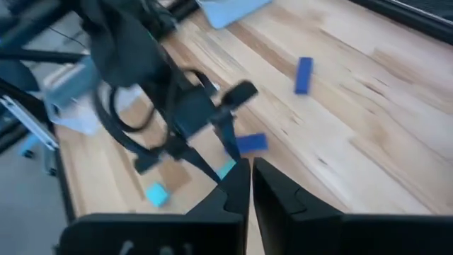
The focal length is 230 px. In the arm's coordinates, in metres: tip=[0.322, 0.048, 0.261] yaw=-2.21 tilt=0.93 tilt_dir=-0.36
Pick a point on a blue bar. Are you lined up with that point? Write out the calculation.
Blue bar: at (252, 144)
Where the gripper would land if lowered straight down: (300, 228)
Gap right in the picture ≈ -0.059 m
Gap up in the picture ≈ 0.135 m
Picture right, in the arm's axes = (cos(yaw), sin(yaw)) = (cos(-2.21), sin(-2.21)) = (-0.597, -0.803)
Picture up, in the arm's axes = (-sin(yaw), cos(yaw)) = (0.803, -0.597)
Move = gap right · picture right + gap up · picture up = -0.059 · (-0.597, -0.803) + 0.135 · (0.803, -0.597) = (0.144, -0.033) m
New position = tip + move = (0.322, 0.048) + (0.144, -0.033) = (0.466, 0.015) m
Length of the move = √(0.144² + (-0.033)²) = 0.148 m
Lined up (within 0.02 m)? 0.148 ≥ 0.02, so no
